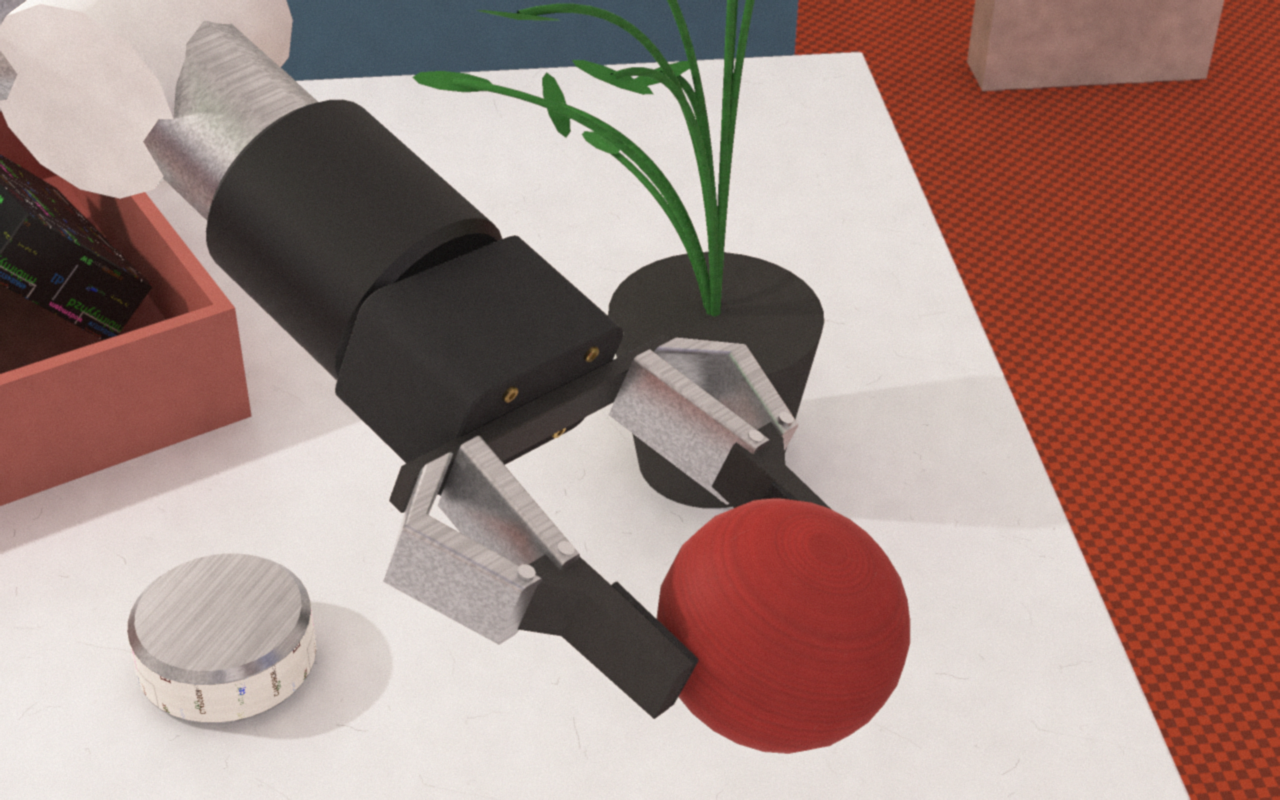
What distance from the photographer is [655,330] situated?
95.6 centimetres

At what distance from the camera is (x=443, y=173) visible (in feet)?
4.106

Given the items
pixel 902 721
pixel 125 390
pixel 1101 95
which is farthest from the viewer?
pixel 1101 95

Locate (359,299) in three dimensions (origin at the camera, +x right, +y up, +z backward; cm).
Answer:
(-7.8, 2.8, -52.8)

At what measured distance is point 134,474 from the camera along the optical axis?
40.02 inches

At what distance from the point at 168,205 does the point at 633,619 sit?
0.814 meters

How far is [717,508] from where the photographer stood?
3.284 feet

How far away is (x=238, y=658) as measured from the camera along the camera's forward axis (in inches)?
34.12

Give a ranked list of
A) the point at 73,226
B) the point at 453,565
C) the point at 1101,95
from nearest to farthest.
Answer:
1. the point at 453,565
2. the point at 73,226
3. the point at 1101,95

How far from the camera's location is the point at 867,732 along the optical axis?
88.3 centimetres

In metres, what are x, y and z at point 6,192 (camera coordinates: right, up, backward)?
(-0.343, 0.112, -1.028)

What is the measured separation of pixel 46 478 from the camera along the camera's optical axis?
3.288 feet

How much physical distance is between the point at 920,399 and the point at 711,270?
0.616 ft

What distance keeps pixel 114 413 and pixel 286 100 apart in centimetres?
48.0

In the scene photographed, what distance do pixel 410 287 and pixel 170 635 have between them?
40.5cm

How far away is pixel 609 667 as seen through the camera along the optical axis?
490mm

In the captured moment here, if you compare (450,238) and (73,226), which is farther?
(73,226)

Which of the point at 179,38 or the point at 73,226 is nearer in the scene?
the point at 179,38

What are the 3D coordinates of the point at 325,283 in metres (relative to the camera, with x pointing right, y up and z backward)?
(-0.088, 0.033, -0.533)

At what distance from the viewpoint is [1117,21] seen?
104.92 inches

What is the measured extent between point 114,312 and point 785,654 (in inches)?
26.80

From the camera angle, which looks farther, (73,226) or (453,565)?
(73,226)

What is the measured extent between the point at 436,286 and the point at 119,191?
0.125 metres
